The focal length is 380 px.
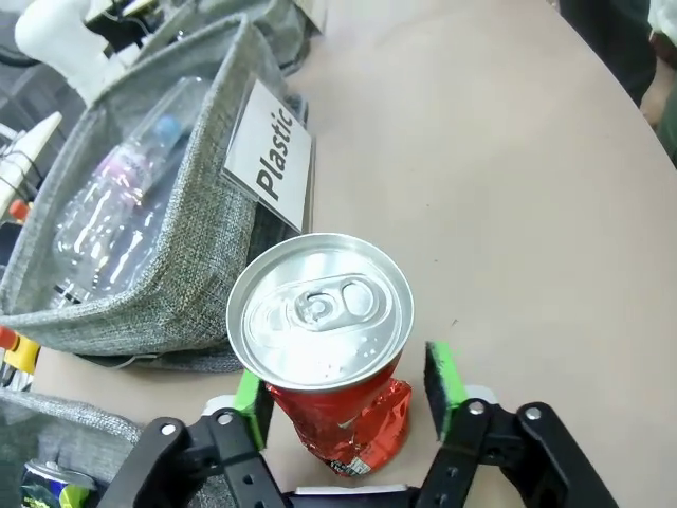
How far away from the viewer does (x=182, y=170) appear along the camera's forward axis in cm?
18.5

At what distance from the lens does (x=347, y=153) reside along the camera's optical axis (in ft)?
1.020

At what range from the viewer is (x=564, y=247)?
0.698ft

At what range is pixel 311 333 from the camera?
0.097 meters

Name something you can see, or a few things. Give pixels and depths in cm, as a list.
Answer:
- tabletop (508, 201): 24.2 cm

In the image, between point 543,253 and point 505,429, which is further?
point 543,253

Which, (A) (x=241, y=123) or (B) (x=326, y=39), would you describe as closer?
(A) (x=241, y=123)

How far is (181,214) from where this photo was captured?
176 millimetres

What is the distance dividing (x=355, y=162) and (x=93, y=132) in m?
0.292

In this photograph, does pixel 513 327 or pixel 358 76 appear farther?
pixel 358 76

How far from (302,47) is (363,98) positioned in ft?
0.484

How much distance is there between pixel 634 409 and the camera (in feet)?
0.493

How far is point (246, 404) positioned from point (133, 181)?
279mm

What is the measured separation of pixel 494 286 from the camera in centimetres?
21.5

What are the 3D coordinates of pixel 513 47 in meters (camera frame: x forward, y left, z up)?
(0.338, -0.188, 0.232)

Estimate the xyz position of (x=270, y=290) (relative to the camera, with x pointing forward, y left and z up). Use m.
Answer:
(0.106, 0.019, -0.008)

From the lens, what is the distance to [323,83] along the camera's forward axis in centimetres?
38.7

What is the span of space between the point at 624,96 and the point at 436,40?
0.218 m
